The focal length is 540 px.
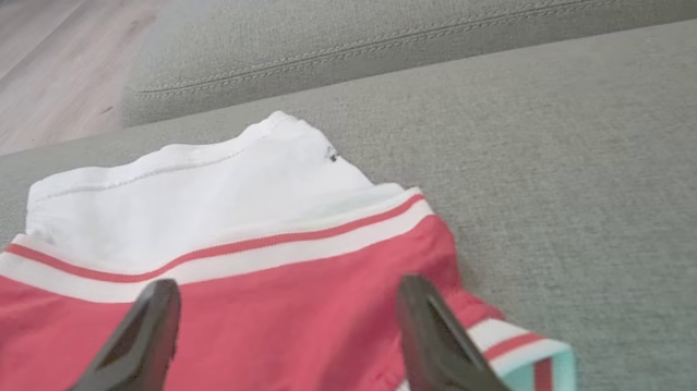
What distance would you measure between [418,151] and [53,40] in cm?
210.9

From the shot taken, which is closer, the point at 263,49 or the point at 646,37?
the point at 646,37

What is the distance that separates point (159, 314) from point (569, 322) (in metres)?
0.106

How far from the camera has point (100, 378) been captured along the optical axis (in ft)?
0.251

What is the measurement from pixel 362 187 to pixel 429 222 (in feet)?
0.114

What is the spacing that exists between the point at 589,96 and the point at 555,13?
236 millimetres

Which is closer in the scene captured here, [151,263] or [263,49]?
[151,263]

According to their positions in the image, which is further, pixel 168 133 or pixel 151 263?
pixel 168 133

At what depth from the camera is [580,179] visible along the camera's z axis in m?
0.193

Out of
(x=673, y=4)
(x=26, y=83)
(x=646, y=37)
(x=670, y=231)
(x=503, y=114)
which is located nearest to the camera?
(x=670, y=231)

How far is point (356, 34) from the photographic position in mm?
464

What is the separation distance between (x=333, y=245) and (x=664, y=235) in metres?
0.096

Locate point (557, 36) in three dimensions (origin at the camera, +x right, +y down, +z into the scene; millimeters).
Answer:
(159, -121, 451)

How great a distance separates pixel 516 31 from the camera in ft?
1.478

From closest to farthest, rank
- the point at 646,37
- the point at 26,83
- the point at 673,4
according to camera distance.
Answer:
the point at 646,37, the point at 673,4, the point at 26,83

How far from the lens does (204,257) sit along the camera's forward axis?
0.170m

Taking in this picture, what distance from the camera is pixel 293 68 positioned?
0.466 m

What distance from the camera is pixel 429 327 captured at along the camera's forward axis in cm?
9.2

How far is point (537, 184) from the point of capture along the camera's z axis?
0.194 m

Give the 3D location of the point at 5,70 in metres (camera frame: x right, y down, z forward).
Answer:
(-1.201, -0.447, 1.802)

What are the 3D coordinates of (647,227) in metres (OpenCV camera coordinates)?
(0.088, 0.010, 0.170)

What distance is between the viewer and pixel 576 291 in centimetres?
15.3

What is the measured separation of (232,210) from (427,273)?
79 millimetres
